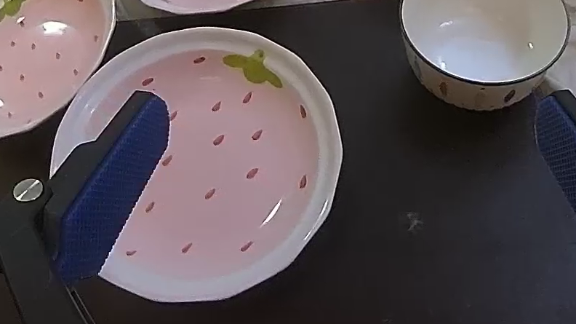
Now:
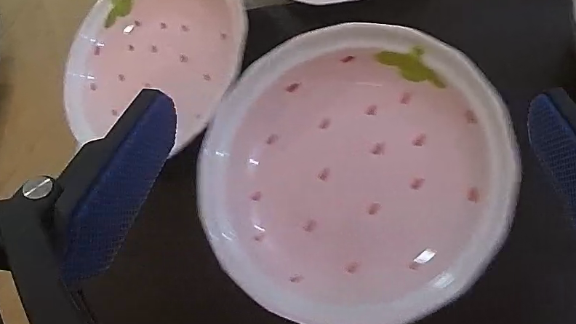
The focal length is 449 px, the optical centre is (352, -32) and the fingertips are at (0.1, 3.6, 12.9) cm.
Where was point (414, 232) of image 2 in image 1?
[246, 215]
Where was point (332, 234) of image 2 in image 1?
[169, 215]
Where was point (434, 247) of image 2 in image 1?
[263, 229]
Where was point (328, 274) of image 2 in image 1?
[162, 249]
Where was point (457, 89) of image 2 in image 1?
[293, 88]
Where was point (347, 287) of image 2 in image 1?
[179, 262]
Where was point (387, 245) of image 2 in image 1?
[219, 226]
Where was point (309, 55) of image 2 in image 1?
[164, 54]
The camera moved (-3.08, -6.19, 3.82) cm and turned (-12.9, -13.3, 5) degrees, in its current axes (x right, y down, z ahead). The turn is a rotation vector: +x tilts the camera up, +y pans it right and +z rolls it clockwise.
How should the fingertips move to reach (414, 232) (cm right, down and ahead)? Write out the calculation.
Match in image 1: (246, 215)
Lens distortion: noticeable, but triangulation still works here
With the camera's turn undone = (246, 215) rotated by (12.9, 13.3, -5) degrees = (372, 95)
Disparity in y = 95 - 232 = -137 px
Pixels from centre = 95 - (-32) = 127 px
Depth = (focal length * move down - pixels from centre * move ahead) / disparity = (449 * (-6.19) - 127 * 3.82) / (-137) = (-2779.31 - 485.14) / (-137) = -3264.45 / (-137) = 23.8 cm
Right of the camera ~ 3.8 cm
Down from the camera ~ 16.1 cm
From the fingertips = (right, down, depth) - fingertips = (3.8, 16.1, 23.8) - (0.1, 3.6, 12.9) = (3.7, 12.5, 10.9) cm
Between the fingers? no
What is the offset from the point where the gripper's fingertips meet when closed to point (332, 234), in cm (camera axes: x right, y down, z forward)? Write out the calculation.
Match in image 1: (169, 215)
Lens distortion: noticeable, but triangulation still works here
With the camera's turn undone = (169, 215) rotated by (12.9, 13.3, -5) degrees = (307, 95)
Disparity in y = 95 - 234 = -139 px
Pixels from centre = 95 - (-32) = 127 px
Depth = (focal length * move down - pixels from centre * move ahead) / disparity = (449 * (-6.19) - 127 * 3.82) / (-139) = (-2779.31 - 485.14) / (-139) = -3264.45 / (-139) = 23.5 cm
Right of the camera ~ -1.2 cm
Down from the camera ~ 16.0 cm
From the fingertips = (right, down, depth) - fingertips = (-1.2, 16.0, 23.5) - (0.1, 3.6, 12.9) = (-1.3, 12.4, 10.6) cm
Between the fingers? no
